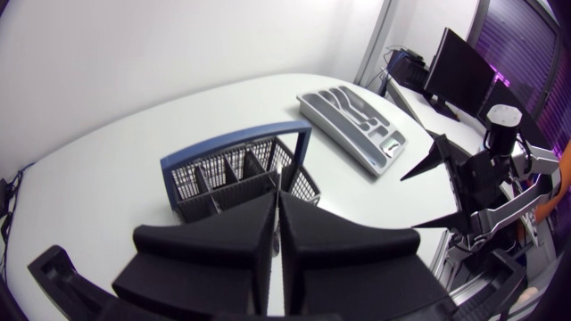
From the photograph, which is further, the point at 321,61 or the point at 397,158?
the point at 321,61

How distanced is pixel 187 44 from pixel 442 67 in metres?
1.333

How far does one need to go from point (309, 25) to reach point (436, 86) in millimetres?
889

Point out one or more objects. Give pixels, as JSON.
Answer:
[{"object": "grey mesh cutlery basket", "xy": [234, 174]}, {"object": "grey moulded plastic drawer organizer", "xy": [351, 116]}]

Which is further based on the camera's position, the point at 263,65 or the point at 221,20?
the point at 263,65

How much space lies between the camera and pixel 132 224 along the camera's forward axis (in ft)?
1.018

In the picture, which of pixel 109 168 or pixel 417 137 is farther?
pixel 417 137

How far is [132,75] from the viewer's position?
1.527 ft

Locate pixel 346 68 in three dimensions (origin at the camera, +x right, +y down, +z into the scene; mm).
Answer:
(467, -520, 1234)

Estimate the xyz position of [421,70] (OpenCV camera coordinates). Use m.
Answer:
(1.003, -0.519, 1.072)

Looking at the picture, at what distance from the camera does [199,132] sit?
527 mm

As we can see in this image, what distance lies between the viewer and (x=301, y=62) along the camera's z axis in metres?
0.937

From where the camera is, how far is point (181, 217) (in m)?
0.255

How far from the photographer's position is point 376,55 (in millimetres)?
858

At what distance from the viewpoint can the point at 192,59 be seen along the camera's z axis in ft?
1.901

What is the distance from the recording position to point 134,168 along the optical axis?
0.401 metres

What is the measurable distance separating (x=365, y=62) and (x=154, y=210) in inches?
41.46

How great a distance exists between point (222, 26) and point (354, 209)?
666 millimetres
